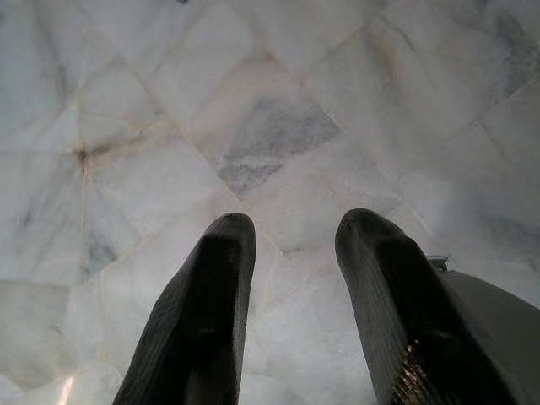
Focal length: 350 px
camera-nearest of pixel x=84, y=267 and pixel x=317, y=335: Pixel x=317, y=335
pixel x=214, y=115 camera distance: 764 mm
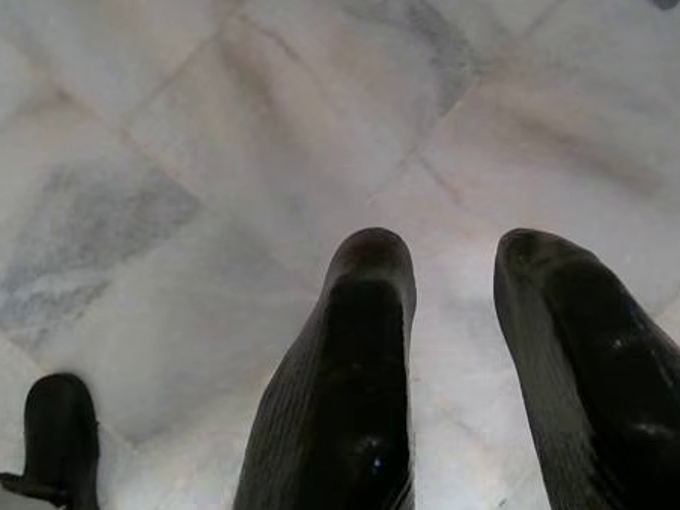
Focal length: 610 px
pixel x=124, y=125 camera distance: 734 mm
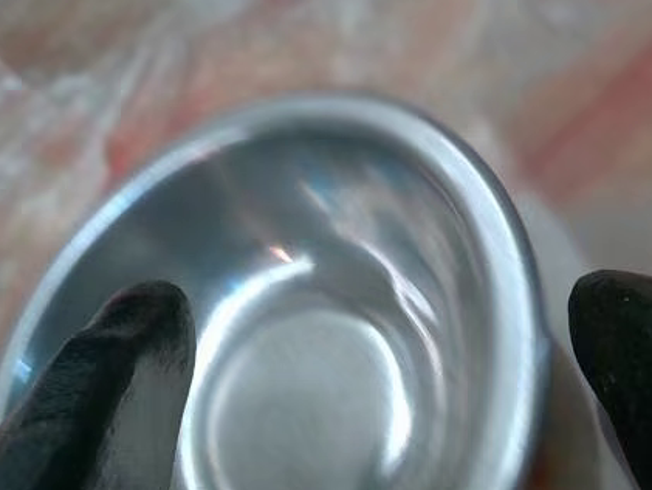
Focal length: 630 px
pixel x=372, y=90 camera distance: 197 mm
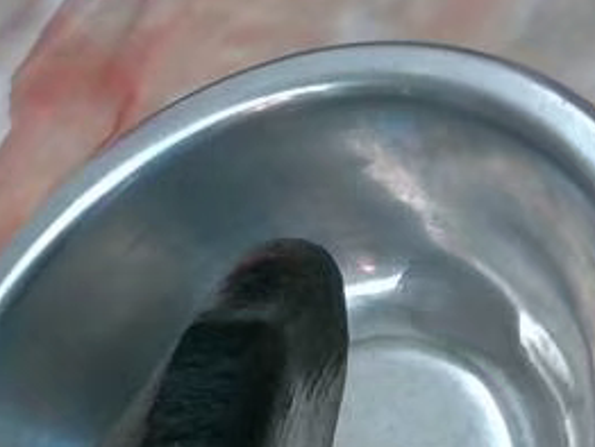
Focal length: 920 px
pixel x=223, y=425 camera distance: 66 mm
